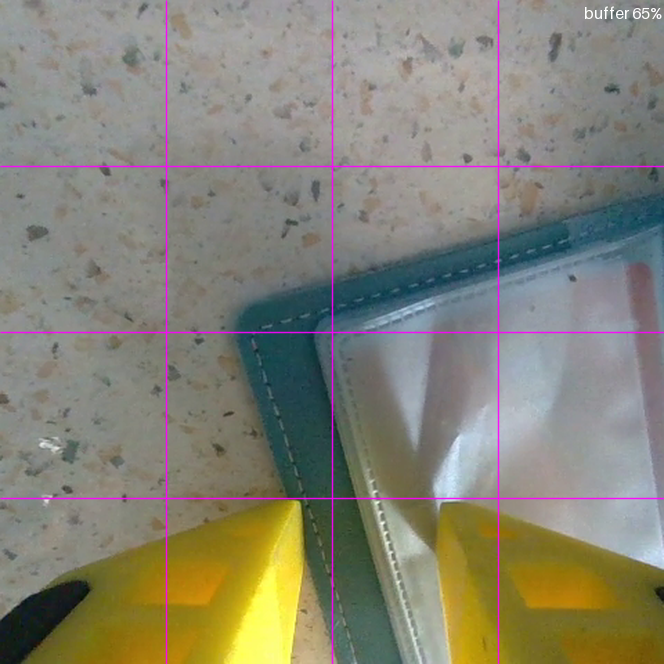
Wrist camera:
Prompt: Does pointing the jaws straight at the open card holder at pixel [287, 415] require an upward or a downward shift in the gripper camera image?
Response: Looks like up.

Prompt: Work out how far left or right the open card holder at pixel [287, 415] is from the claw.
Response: It's 1.4 centimeters to the left.

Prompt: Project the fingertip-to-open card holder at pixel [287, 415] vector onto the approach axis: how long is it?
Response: 0.8 centimeters forward.

